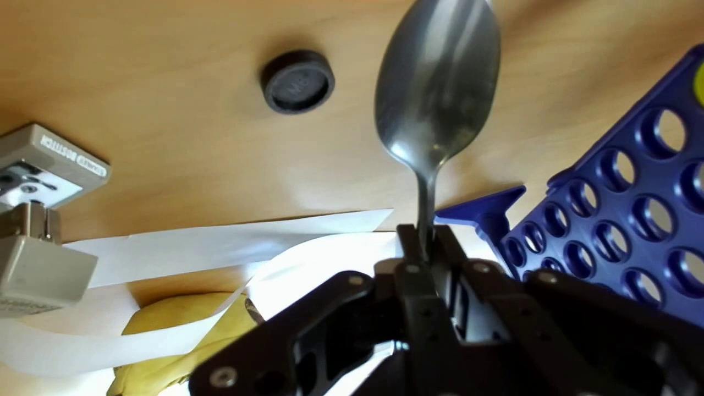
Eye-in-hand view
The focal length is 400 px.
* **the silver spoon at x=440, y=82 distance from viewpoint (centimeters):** 13.6
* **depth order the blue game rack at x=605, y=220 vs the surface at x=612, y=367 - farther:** blue game rack at x=605, y=220
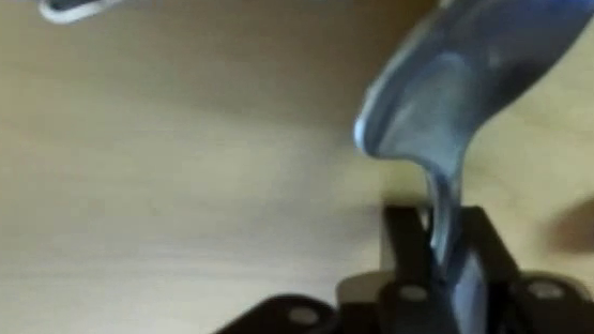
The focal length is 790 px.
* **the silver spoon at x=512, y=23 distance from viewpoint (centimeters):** 11.5
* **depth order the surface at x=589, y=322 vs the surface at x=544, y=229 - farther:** surface at x=544, y=229
